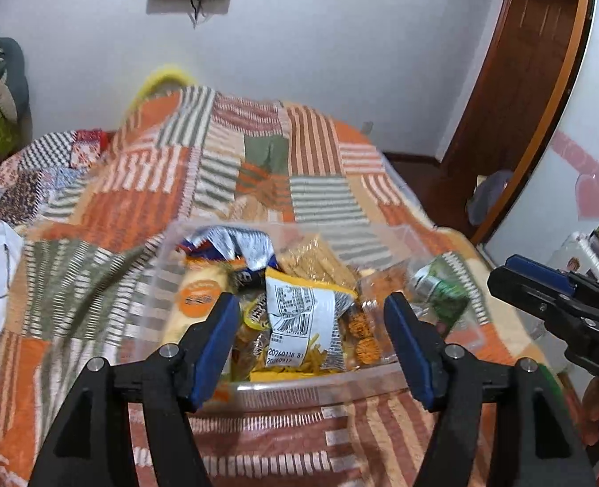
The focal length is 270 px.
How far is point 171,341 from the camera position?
0.14 metres

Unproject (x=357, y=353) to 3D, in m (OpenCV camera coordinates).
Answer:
(0.042, 0.083, 0.190)

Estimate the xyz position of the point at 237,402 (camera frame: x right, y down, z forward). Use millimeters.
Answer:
(-42, 106, 155)

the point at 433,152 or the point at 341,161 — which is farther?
the point at 433,152

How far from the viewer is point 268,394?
0.14 m

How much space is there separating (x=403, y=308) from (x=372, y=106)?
5.973 feet

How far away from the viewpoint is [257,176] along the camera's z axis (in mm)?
510

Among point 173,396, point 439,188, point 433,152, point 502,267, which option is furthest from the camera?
point 433,152

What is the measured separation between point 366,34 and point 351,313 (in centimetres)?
163.5

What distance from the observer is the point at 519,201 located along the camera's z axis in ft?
3.20

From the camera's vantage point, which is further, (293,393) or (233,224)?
(233,224)

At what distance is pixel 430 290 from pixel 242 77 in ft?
4.66

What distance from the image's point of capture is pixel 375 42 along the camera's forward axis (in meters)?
1.24

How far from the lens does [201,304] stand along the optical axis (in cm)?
15.7

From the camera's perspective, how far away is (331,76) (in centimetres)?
136.6

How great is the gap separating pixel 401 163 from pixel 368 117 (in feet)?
1.83

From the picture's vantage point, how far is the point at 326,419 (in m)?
0.18

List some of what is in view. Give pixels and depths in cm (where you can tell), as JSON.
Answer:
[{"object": "clear plastic box", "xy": [313, 384]}, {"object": "wooden door", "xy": [516, 96], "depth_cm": 122.9}, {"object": "green packet", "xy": [441, 291], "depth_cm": 20.1}, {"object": "patchwork quilt", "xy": [206, 189], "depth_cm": 43.2}]
